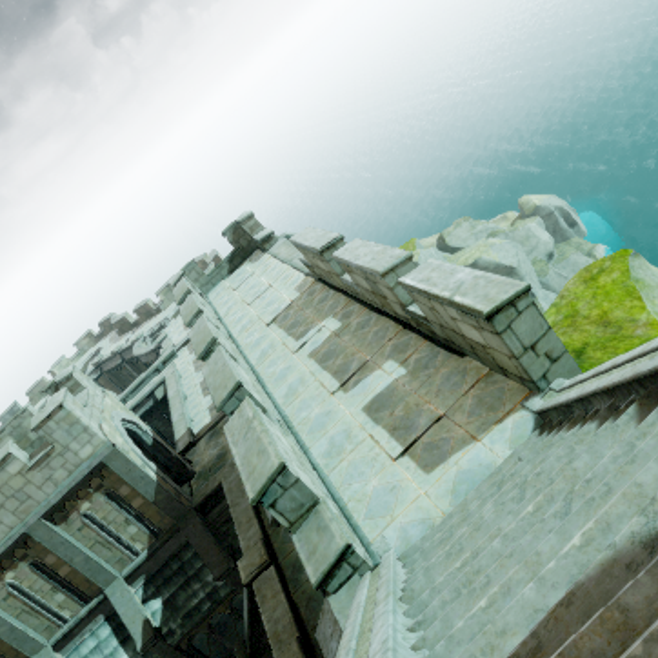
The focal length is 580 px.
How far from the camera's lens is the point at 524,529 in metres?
3.78

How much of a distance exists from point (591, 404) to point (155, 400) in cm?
3142

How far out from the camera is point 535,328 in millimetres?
6858

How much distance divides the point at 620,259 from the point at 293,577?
10.8 m

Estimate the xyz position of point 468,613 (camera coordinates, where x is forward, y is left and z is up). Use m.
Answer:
(3.33, -0.76, -1.59)

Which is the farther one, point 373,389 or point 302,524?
point 373,389

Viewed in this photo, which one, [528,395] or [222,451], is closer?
[528,395]

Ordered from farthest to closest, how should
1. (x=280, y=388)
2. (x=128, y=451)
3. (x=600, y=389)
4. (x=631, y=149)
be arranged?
1. (x=631, y=149)
2. (x=128, y=451)
3. (x=280, y=388)
4. (x=600, y=389)

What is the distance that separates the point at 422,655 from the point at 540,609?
37.2 inches

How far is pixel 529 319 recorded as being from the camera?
22.3 ft

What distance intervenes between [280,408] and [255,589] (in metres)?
5.88

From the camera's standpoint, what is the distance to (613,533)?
2659 mm

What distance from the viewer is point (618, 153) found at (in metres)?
66.5

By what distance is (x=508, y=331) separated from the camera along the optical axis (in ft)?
22.1

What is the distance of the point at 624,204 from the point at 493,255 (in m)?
23.2

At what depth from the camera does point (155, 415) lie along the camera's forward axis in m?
34.2

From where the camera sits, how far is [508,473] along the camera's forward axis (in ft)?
19.9

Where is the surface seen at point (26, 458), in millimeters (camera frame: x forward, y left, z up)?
(17215, 9285, -3984)

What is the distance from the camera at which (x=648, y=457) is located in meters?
3.11

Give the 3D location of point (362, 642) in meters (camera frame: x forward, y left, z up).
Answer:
(3.95, -0.21, -2.11)

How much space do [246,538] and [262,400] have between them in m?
7.41

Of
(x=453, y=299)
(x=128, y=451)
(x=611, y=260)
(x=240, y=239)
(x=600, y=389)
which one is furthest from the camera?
(x=240, y=239)

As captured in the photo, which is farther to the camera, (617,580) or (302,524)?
(302,524)
